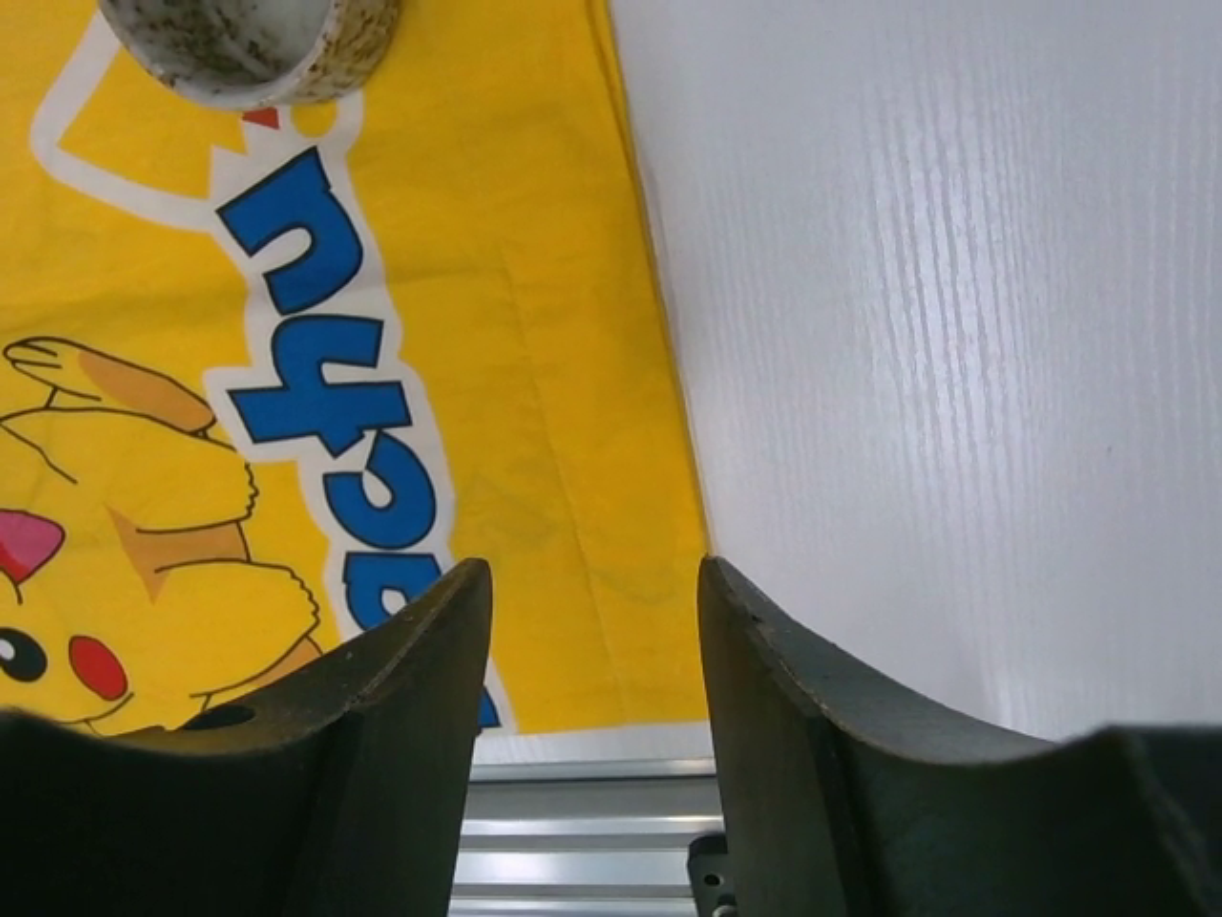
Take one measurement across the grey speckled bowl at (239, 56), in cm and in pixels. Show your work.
True size: about 6.3 cm
Edge pixels: (134, 55), (382, 55)
Apparent size = 382 - 134 = 248 px
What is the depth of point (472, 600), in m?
0.126
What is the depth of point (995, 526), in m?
0.242
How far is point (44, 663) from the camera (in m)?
0.342
